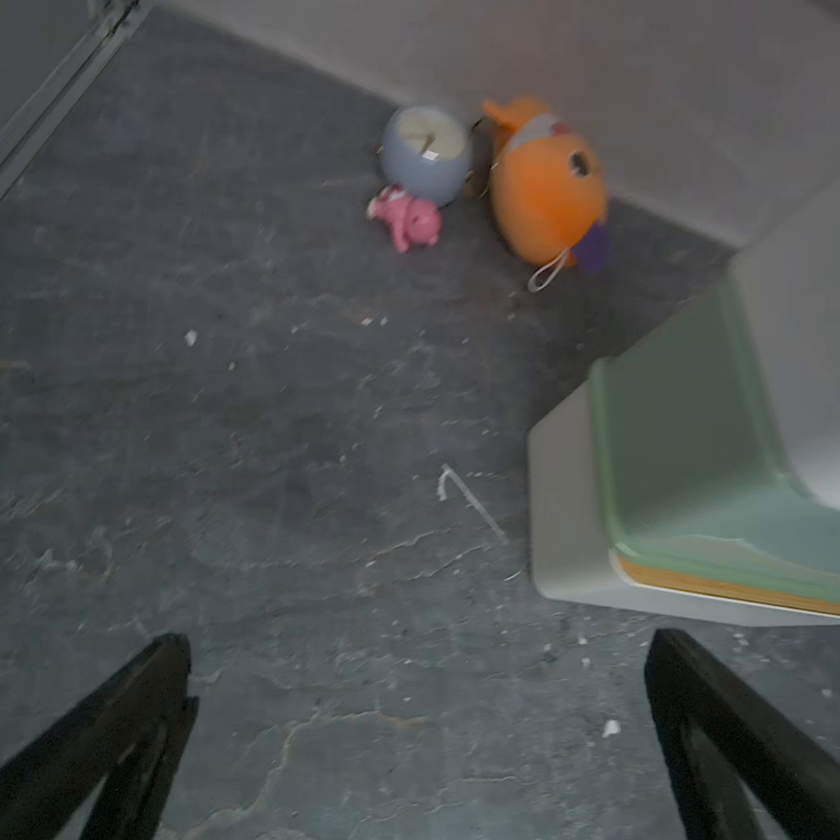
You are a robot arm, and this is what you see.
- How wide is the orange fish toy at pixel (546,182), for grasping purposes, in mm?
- 93mm
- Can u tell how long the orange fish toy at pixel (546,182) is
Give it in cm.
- 16.3cm
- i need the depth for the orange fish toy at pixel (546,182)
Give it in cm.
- 38.7cm
